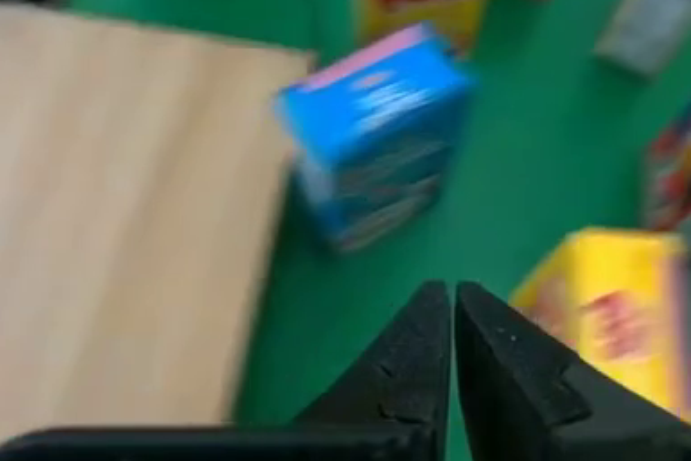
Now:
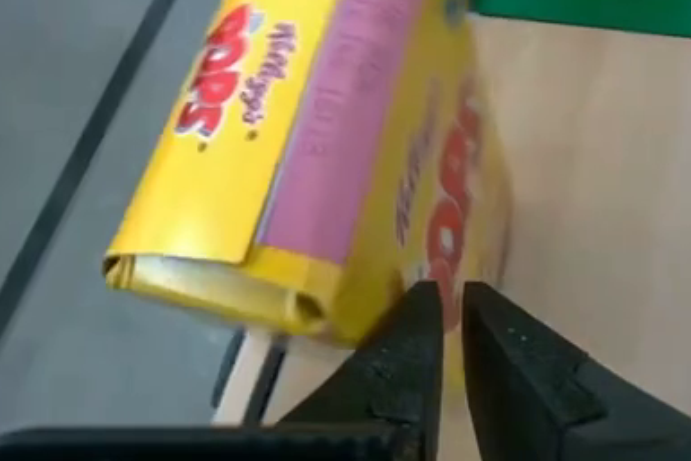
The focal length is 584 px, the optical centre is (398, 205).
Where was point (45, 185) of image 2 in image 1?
out of view
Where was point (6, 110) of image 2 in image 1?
out of view
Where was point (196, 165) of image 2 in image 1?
out of view
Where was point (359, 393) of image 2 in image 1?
on the gripper
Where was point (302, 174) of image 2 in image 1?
out of view
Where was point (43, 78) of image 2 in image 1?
out of view
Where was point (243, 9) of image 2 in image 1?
out of view
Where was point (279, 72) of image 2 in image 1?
out of view
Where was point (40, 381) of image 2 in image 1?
out of view
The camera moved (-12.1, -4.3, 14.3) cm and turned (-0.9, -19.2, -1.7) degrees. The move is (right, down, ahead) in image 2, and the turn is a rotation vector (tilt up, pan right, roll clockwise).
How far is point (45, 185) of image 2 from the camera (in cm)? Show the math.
Same point in image 1: out of view, so can't triangulate
Estimated depth ~ 139.2 cm
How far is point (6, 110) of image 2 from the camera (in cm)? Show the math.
Same point in image 1: out of view, so can't triangulate
Estimated depth ~ 151.9 cm
